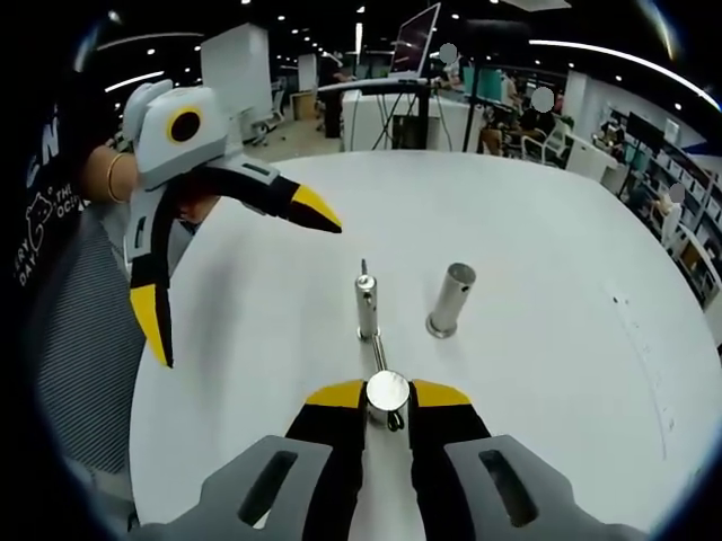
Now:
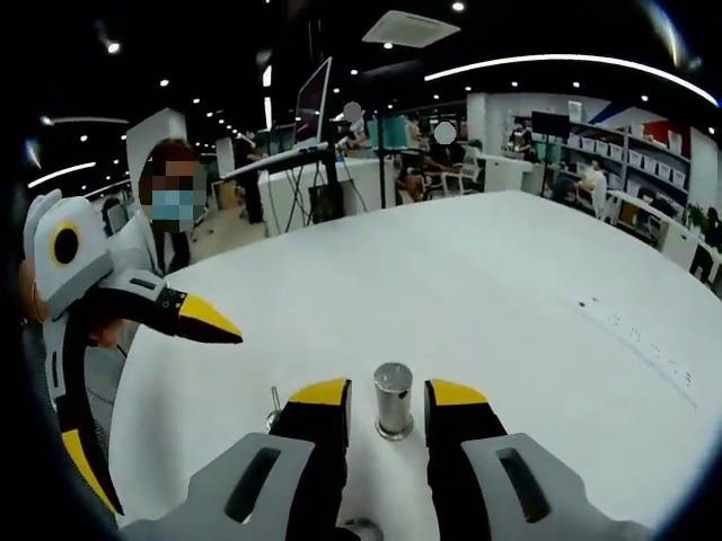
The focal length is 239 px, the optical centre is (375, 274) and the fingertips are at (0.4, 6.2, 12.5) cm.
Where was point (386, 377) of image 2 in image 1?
[455, 272]
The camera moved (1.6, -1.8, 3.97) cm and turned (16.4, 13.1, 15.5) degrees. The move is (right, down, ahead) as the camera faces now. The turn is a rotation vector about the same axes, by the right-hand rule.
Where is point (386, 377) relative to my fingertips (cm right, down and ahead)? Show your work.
Same point in image 1: (455, 272)
Lens distortion: too large to triangulate
Depth ≈ 10.9 cm
Right of the camera ≈ 0.5 cm
Down from the camera ≈ 5.0 cm
Offset = (right, down, depth) - fingertips = (0.5, 5.0, 10.9) - (0.4, 6.2, 12.5) = (0.1, -1.2, -1.6) cm
Between the fingers? maybe
